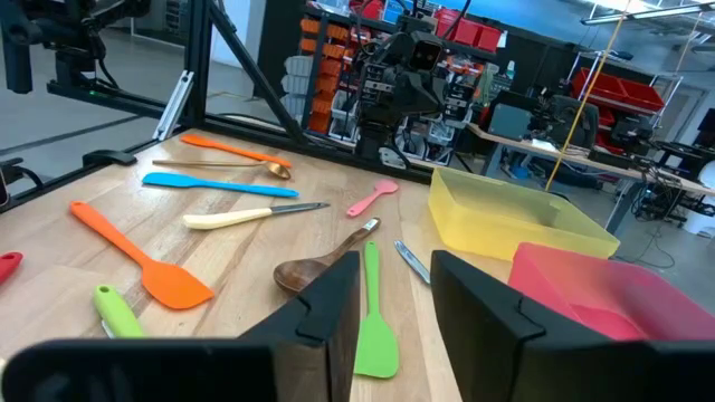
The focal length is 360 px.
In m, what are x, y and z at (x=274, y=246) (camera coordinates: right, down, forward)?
(-0.099, 0.051, 0.413)

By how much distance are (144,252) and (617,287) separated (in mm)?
541

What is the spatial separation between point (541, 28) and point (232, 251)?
5.39 m

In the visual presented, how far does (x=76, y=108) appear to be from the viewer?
3003 mm

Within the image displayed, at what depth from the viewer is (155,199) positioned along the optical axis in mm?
439

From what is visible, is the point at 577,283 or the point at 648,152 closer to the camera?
the point at 577,283

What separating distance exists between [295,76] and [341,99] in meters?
0.43

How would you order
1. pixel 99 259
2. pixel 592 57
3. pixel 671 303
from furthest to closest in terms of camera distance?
pixel 592 57 → pixel 671 303 → pixel 99 259

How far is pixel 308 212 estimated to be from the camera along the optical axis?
51.0cm

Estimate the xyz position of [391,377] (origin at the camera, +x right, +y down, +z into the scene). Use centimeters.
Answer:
(2.5, 14.0, 28.4)

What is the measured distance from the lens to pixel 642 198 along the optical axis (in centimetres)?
285.7

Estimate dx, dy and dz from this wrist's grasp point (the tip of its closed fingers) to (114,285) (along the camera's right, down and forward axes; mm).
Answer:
(-218, 52, 191)

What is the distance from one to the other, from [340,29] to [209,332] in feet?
8.65

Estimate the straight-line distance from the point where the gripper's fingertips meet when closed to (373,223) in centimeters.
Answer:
39.3

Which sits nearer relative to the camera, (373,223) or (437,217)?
(373,223)

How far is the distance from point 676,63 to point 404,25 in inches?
229.09

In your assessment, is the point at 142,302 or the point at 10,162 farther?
the point at 10,162

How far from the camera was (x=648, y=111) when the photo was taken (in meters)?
3.82

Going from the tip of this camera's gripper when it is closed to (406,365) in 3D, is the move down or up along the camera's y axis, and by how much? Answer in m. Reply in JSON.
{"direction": "down", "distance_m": 0.118}

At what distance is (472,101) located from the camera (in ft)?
7.36

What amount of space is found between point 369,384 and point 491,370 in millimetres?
233

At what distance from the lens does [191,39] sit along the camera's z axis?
65.6cm

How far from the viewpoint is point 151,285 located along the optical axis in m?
0.31

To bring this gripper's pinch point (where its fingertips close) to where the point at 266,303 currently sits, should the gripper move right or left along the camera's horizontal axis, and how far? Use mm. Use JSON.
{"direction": "left", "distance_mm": 96}

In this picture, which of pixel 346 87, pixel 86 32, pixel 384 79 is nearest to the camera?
pixel 384 79

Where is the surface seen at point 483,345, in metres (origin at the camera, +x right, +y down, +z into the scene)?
(0.024, 0.028, 0.070)

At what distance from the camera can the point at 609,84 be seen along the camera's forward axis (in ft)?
12.88
